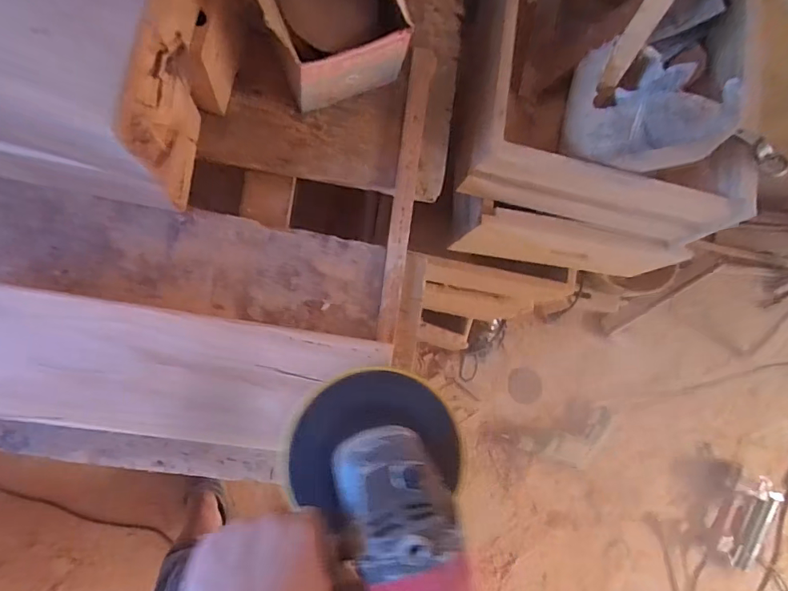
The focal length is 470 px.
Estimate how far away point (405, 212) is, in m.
0.57
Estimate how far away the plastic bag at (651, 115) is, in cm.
55.1
